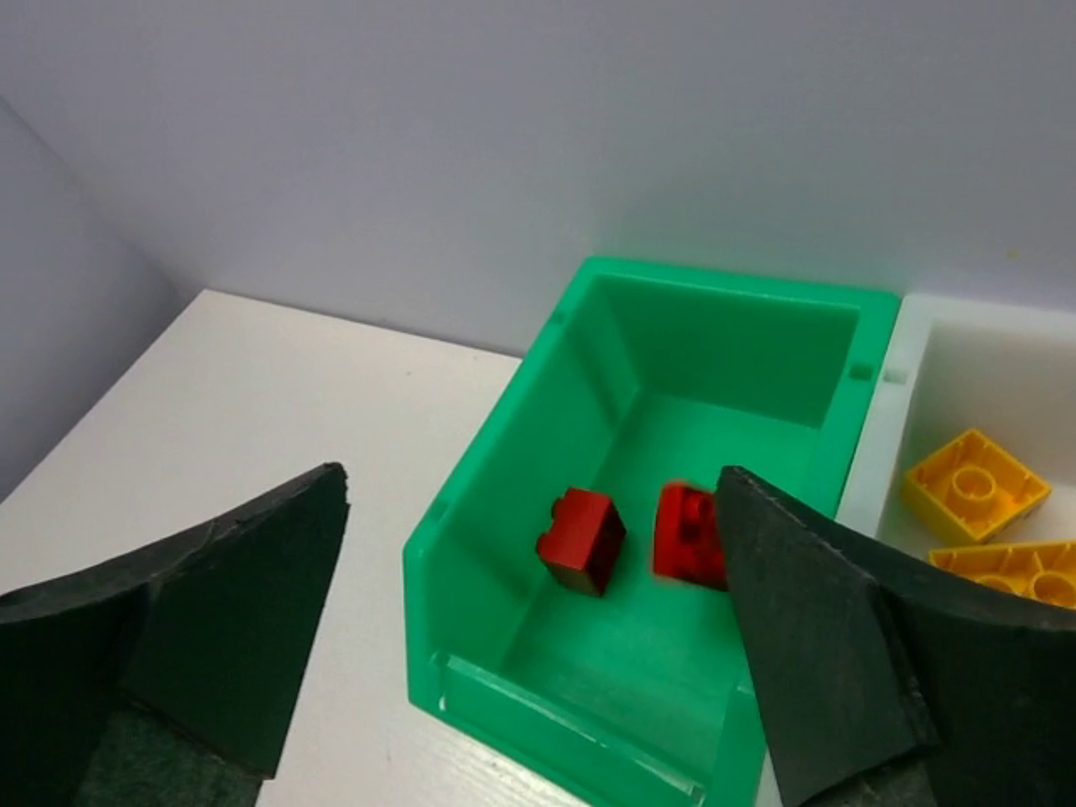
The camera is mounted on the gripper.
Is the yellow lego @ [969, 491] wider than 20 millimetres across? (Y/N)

Y

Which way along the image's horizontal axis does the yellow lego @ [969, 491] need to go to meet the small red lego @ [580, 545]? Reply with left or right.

Left

